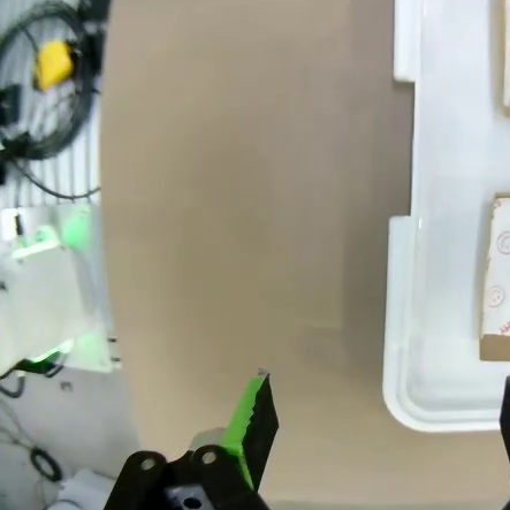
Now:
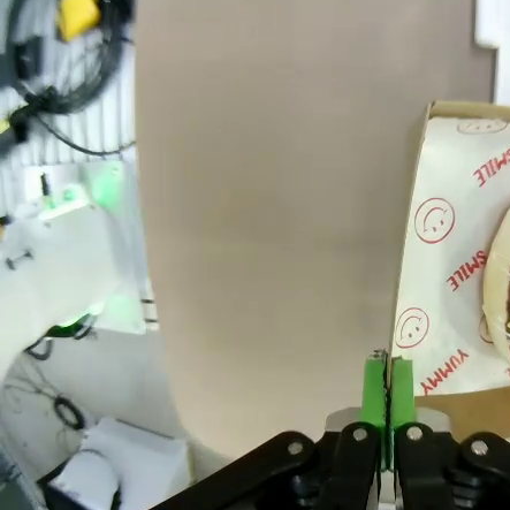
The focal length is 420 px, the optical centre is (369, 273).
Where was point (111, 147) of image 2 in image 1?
[80, 192]
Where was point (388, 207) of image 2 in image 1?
[323, 235]
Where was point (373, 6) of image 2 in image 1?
[304, 52]
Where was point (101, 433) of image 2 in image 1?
[78, 484]
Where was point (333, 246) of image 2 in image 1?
[274, 274]
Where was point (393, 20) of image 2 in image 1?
[321, 64]
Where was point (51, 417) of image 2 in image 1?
[28, 468]
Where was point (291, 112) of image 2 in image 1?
[234, 151]
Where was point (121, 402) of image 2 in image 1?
[97, 454]
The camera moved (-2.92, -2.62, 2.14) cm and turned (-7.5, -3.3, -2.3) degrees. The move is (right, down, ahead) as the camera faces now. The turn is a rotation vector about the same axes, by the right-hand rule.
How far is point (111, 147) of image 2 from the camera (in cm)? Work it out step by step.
Same point in image 1: (80, 192)
Lens distortion: too large to triangulate
Depth by eye: about 43.4 cm
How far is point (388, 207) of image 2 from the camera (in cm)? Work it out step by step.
Same point in image 1: (323, 235)
Lens distortion: small
Without the rotation = (323, 235) rotated by (7.5, 3.3, 2.3) degrees = (349, 178)
Disparity in x = 349 - 388 = -39 px
Pixels from centre = 349 - 369 = -20 px
Depth = (focal length * move right - pixels from centre * move ahead) / disparity = (420 * (-2.92) - (-20) * 2.14) / (-39) = (-1226.4 - (-42.8)) / (-39) = -1183.6 / (-39) = 30.3 cm
